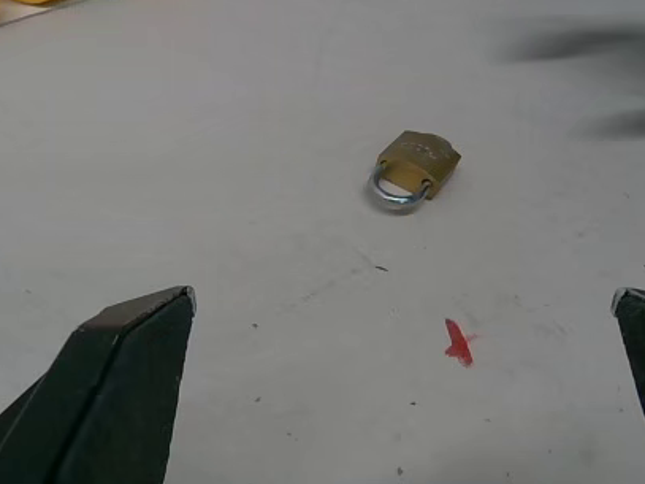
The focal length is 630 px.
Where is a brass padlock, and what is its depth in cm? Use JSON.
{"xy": [419, 164], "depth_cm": 21.2}
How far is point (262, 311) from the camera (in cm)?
17.2
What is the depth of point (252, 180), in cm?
20.8
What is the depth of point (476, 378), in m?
0.167
